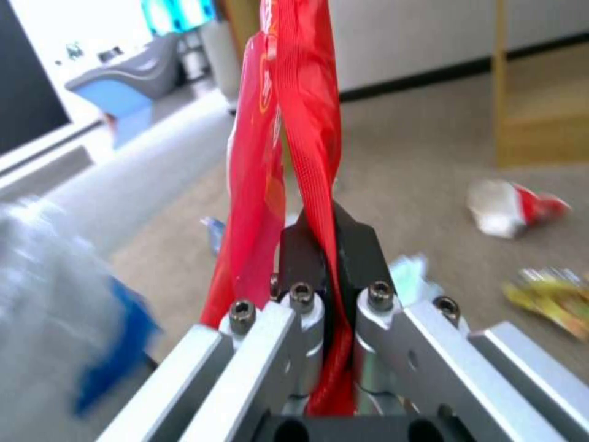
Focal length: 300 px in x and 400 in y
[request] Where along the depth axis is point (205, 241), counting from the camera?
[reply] 98 centimetres
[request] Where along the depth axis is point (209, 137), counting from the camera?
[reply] 211 centimetres
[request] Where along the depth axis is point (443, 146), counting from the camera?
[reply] 86 centimetres
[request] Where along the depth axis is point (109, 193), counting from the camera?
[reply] 197 centimetres
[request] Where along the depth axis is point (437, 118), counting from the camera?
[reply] 101 centimetres
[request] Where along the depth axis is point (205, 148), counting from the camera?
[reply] 191 centimetres
